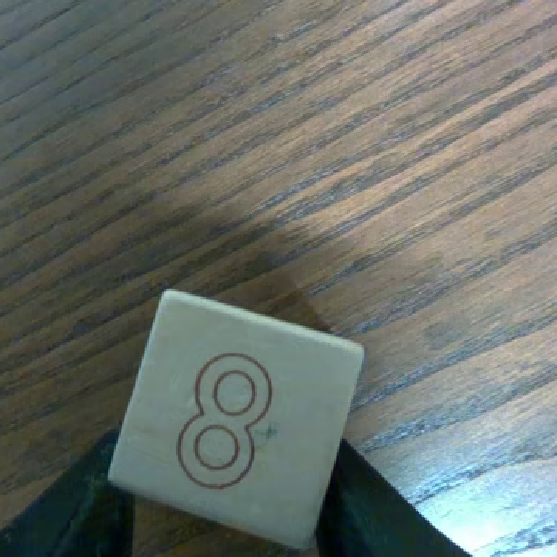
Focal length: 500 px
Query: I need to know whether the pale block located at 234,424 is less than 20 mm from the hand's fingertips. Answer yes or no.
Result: No.
